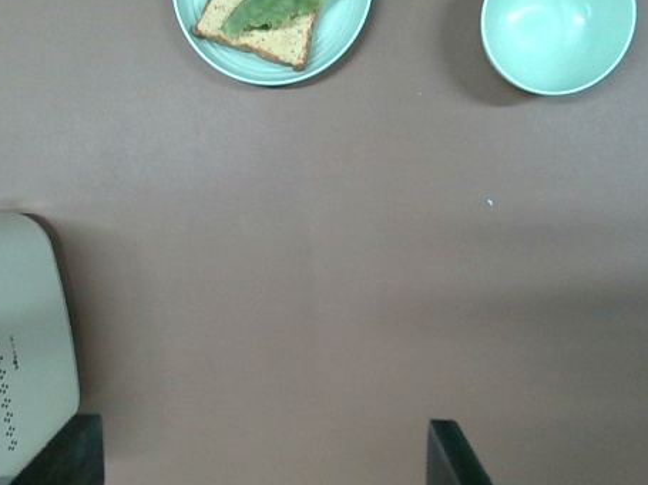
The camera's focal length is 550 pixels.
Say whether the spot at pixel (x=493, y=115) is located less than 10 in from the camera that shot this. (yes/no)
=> No
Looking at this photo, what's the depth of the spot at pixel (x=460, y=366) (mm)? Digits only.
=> 599
